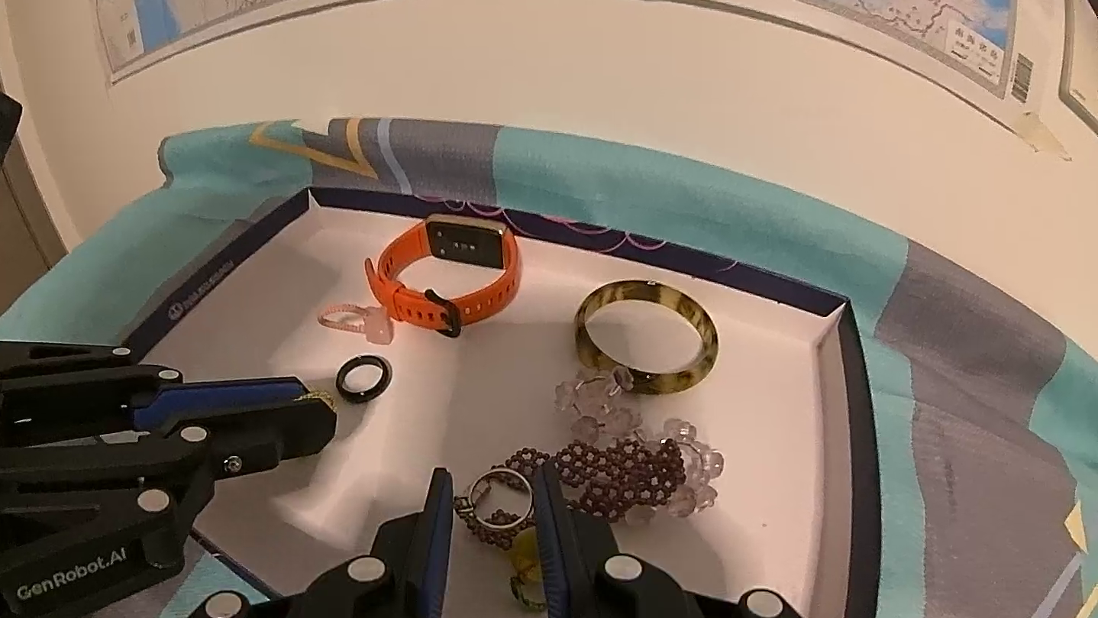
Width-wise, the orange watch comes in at 6.7 centimetres.
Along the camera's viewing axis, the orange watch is 22.2 centimetres out.
